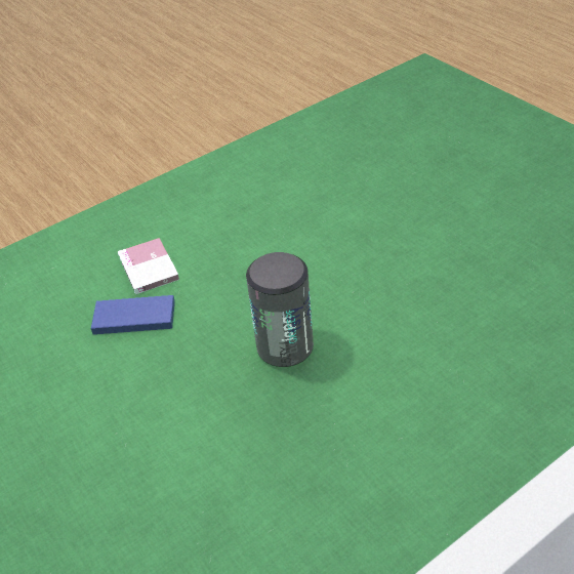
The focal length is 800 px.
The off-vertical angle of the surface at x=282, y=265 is 90°.
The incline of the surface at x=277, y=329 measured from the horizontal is 90°.
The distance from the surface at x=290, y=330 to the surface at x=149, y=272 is 25.2 cm.
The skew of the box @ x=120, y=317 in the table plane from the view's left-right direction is 2°.
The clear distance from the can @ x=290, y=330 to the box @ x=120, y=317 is 10.9 cm.
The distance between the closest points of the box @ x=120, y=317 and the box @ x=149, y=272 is 1.8 cm.
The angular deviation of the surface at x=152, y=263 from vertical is 90°.
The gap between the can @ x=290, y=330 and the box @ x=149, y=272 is 15.3 cm.
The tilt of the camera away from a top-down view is 47°.
